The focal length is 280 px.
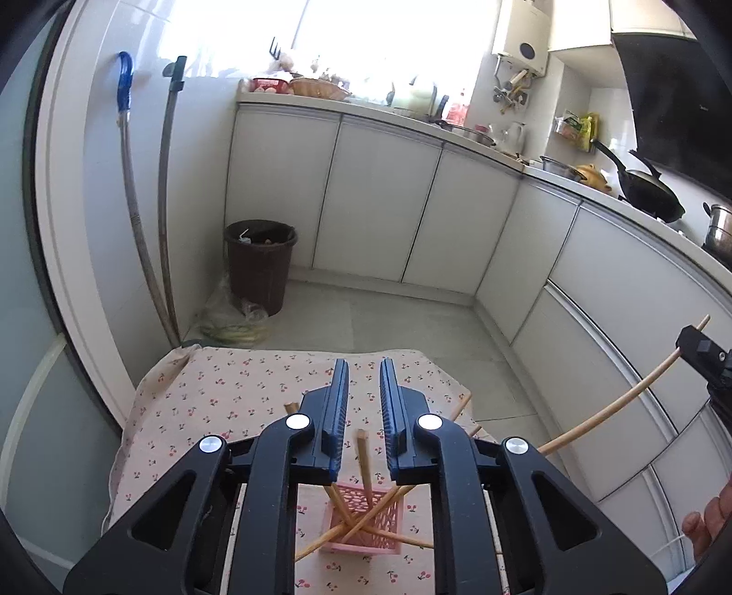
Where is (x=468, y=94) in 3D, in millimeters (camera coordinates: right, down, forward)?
(610, -1212, 1270)

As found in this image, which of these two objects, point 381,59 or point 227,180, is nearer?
point 227,180

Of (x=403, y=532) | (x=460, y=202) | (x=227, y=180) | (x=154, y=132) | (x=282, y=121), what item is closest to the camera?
(x=403, y=532)

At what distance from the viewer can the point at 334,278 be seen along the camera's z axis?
1.242m

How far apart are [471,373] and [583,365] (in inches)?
16.97

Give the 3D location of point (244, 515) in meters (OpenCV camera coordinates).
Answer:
(-0.025, 0.045, 0.041)

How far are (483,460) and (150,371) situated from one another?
0.540 m

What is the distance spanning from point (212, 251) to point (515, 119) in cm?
181.8

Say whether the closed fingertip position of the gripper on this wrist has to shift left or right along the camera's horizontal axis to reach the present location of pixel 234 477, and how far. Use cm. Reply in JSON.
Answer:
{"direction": "left", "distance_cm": 3.6}

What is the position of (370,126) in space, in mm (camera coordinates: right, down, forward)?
(15, -631, 896)

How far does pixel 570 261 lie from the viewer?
76.7 centimetres

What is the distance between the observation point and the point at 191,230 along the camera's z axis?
0.737m

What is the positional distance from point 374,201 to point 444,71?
1093mm

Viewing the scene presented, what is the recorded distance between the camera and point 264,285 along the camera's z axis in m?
0.907

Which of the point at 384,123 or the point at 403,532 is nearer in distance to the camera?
the point at 403,532

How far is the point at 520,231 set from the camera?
1.046 meters

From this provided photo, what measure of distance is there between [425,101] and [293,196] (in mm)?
876

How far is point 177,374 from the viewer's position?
42.0 centimetres

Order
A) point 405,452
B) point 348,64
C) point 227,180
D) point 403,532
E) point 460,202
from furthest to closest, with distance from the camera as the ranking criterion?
point 348,64 > point 460,202 > point 227,180 > point 403,532 > point 405,452

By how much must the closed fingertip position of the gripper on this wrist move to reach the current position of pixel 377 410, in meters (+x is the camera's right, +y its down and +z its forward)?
(0.020, 0.154, 0.318)

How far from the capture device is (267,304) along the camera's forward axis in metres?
0.960

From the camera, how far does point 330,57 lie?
3.813ft

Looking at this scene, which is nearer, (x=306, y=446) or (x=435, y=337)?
(x=306, y=446)

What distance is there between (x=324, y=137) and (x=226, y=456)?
3.479 feet

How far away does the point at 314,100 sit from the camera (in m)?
0.812

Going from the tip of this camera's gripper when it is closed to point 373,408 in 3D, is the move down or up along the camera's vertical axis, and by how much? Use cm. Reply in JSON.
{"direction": "down", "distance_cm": 15.1}

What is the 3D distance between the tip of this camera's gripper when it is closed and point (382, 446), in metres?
0.321
